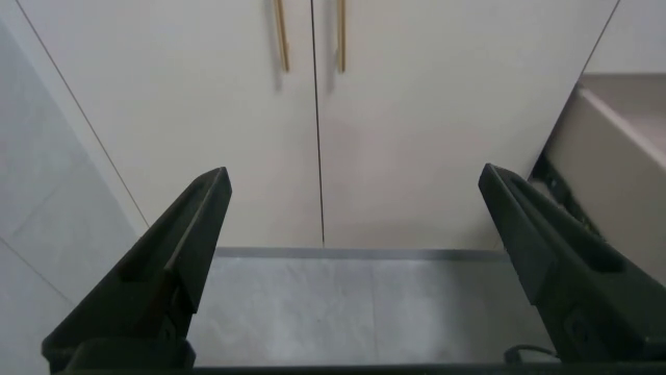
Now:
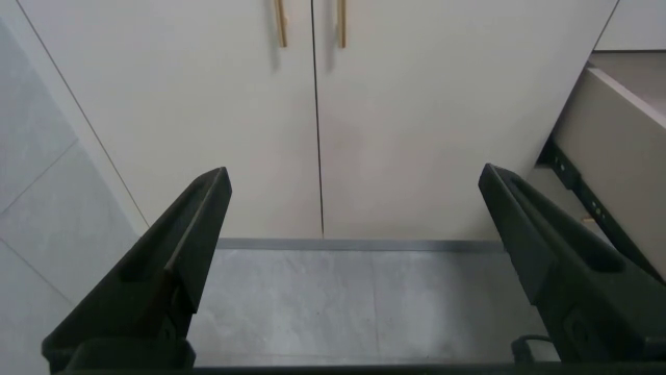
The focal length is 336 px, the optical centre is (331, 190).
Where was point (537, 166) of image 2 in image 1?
[531, 178]
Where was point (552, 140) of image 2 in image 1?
[544, 155]
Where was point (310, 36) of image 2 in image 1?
[311, 60]
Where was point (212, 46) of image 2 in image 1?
[218, 68]
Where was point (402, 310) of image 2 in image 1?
[400, 318]
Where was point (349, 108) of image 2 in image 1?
[348, 126]
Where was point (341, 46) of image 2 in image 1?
[341, 70]
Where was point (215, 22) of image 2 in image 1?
[221, 46]
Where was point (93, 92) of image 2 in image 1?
[103, 110]
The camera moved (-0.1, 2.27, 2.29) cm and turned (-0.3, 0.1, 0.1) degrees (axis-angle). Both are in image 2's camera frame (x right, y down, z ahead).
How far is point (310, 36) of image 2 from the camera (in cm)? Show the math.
Match in image 1: (311, 60)
Lens distortion: small
With the camera's turn undone = (311, 60) rotated by (0.3, -0.1, -0.1) degrees = (310, 58)
Disparity in y = 58 - 36 = 22 px
Pixels from centre = 58 - 190 = -132 px
Depth = (focal length · move down - pixels from centre · move ahead) / disparity = (336 · 2.27 - (-132) · 2.29) / 22 = (762.72 - (-302.28)) / 22 = 1065 / 22 = 48.4 cm
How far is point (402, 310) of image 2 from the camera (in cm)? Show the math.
Match in image 1: (400, 318)
Lens distortion: small
With the camera's turn undone = (400, 318) rotated by (0.3, -0.1, -0.1) degrees = (399, 316)
Disparity in y = 316 - 310 = 6 px, too small to triangulate
Depth ≈ 80.7 cm
